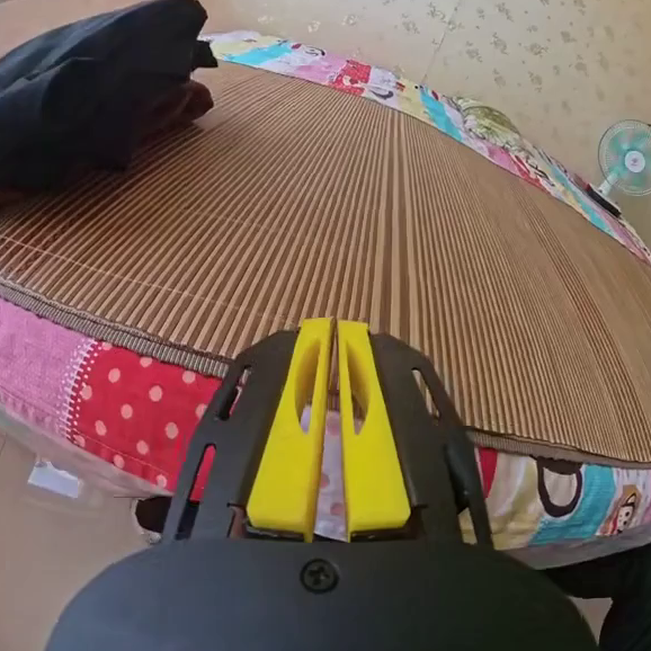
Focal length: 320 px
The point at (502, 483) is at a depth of 9.3 inches.
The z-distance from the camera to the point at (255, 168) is 16.7 inches.
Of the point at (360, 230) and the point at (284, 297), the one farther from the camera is the point at (360, 230).
